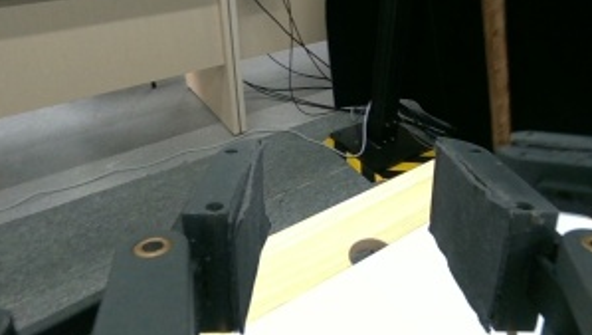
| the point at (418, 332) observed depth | 36.7 centimetres |
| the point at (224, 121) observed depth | 188.0 centimetres |
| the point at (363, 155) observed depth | 165.4 centimetres |
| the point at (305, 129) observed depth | 185.6 centimetres |
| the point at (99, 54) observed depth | 136.9 centimetres |
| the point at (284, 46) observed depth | 172.3 centimetres |
